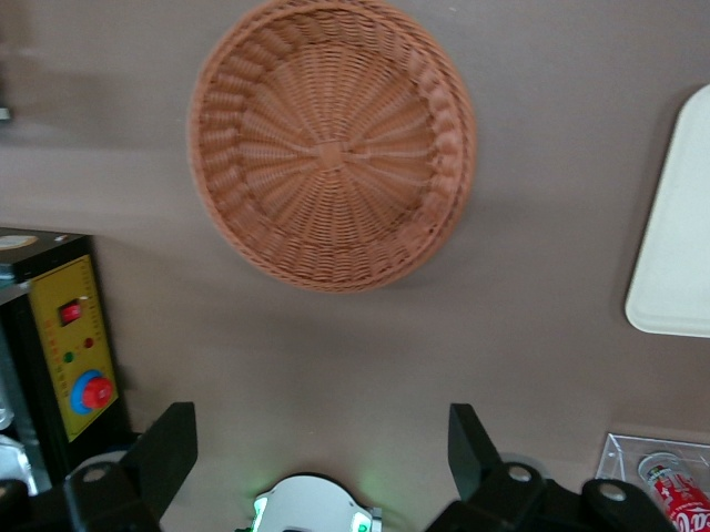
Give a pixel on the basket, and its distance along the optical axis in inches. Don't guess: give "null" if it isn't shown. -> (334, 145), 18.3 inches
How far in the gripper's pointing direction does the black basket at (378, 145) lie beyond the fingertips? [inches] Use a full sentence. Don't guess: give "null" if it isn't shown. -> null
